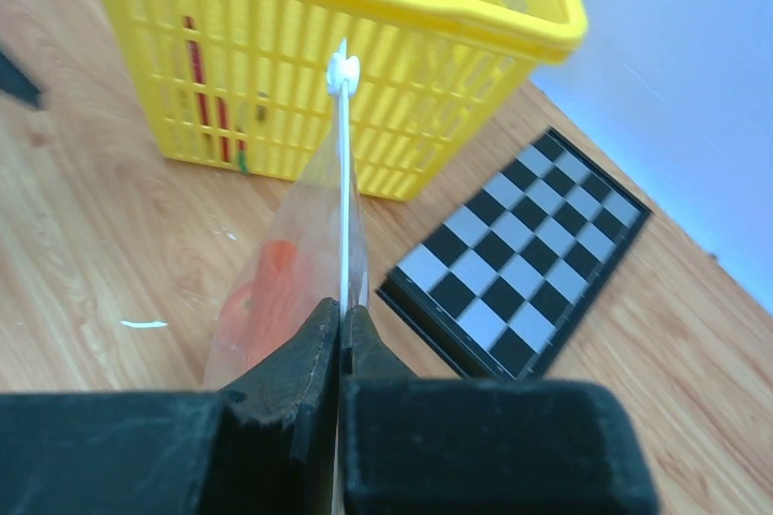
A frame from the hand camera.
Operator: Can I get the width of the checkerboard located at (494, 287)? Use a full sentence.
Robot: The span of the checkerboard located at (494, 287) from edge to edge is 15.2 cm.
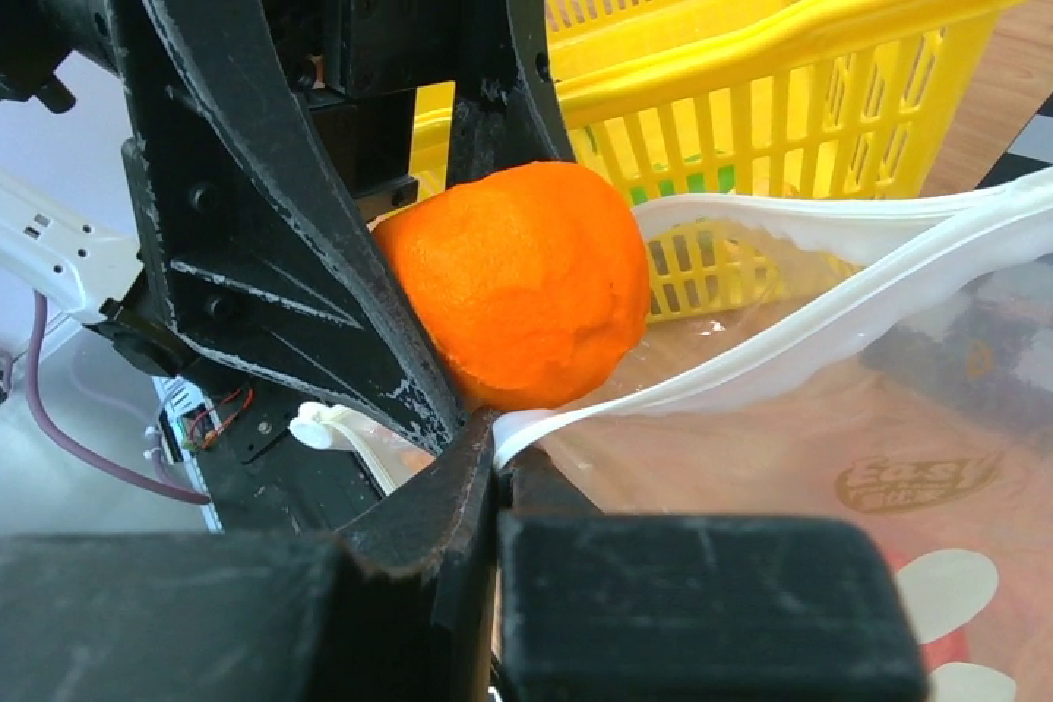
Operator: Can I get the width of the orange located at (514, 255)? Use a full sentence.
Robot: The span of the orange located at (514, 255) from edge to edge is 5.4 cm.
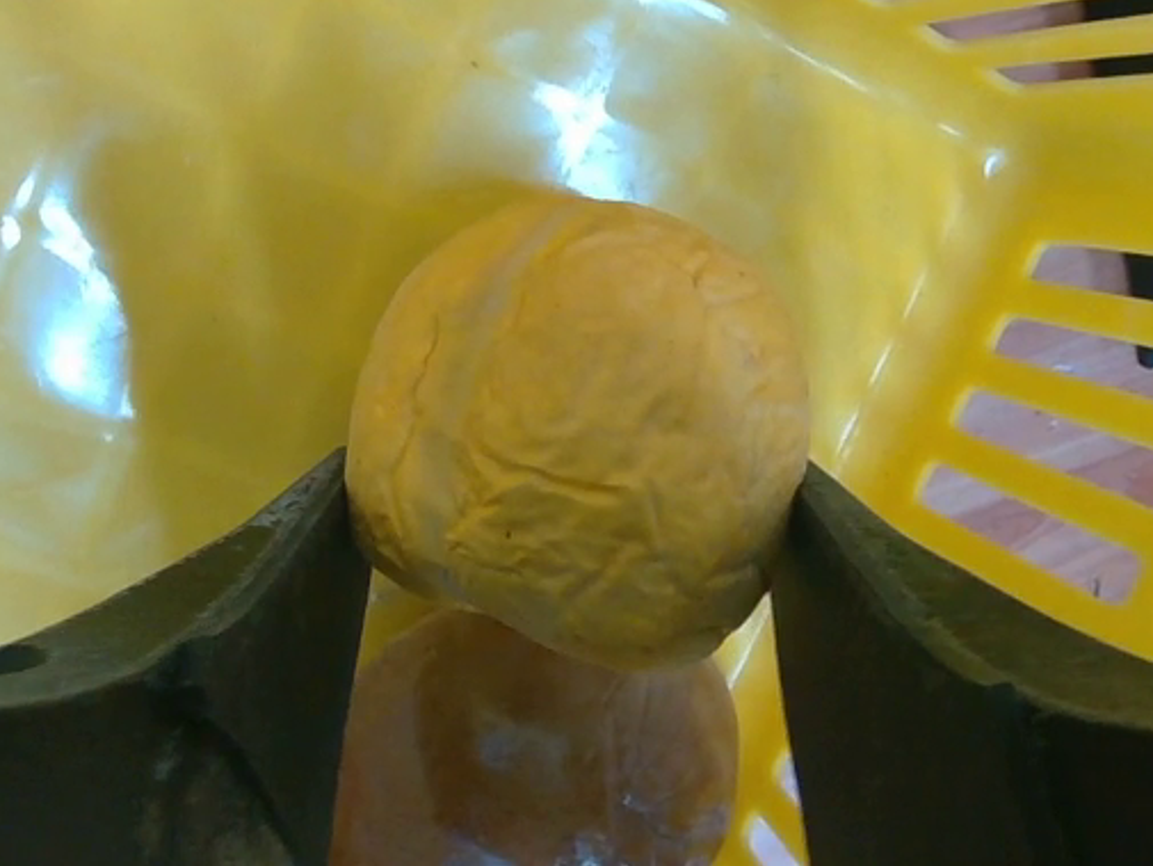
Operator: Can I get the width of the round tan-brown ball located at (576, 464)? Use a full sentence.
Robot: The span of the round tan-brown ball located at (576, 464) from edge to edge is 5.4 cm.
